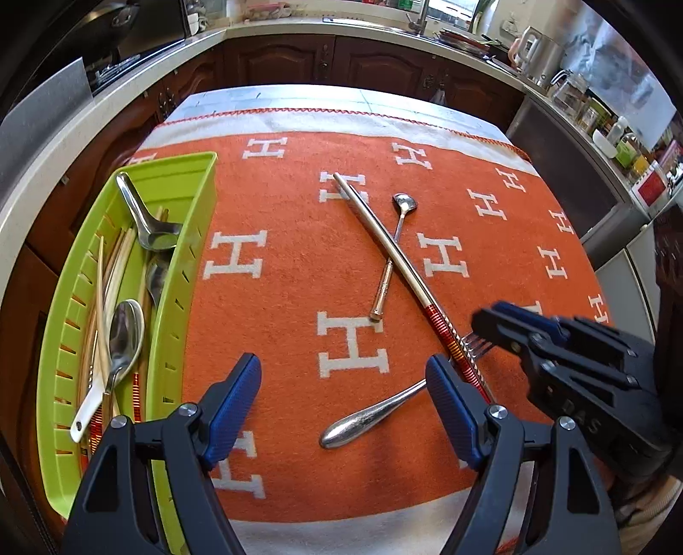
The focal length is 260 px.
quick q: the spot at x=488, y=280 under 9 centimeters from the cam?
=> no
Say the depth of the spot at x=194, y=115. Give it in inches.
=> 11.8 inches
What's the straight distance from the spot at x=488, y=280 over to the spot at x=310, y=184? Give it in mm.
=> 189 millimeters
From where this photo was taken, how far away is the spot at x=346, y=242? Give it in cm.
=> 20.9 centimeters
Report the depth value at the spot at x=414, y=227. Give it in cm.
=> 22.7 centimeters
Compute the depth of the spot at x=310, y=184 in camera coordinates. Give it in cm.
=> 23.6 centimeters
